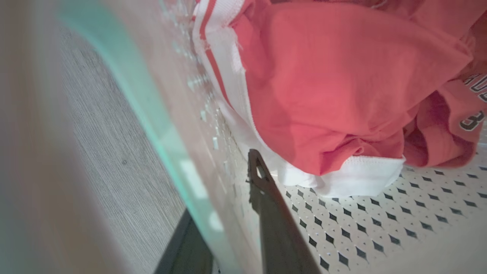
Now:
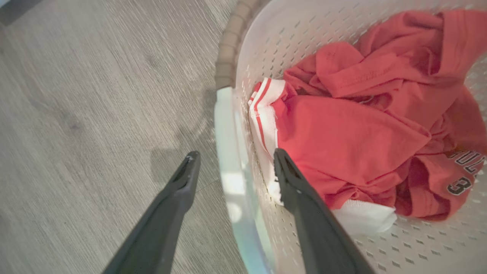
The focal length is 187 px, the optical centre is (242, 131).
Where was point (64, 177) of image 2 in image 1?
[76, 57]
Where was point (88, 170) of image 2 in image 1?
[97, 54]
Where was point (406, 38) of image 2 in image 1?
out of view
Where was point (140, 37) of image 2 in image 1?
out of view
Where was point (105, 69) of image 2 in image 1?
out of view
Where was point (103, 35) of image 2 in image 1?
out of view
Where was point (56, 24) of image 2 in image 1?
out of view
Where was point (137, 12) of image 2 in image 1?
out of view
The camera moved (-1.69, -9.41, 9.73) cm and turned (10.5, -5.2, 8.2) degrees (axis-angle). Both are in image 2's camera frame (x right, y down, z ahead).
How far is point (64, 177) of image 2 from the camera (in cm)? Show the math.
In image 1: (76, 57)
Lens distortion: too large to triangulate
Estimated depth ≈ 26.0 cm
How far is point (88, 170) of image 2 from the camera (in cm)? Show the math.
In image 1: (97, 54)
Lens distortion: too large to triangulate
Estimated depth ≈ 25.9 cm
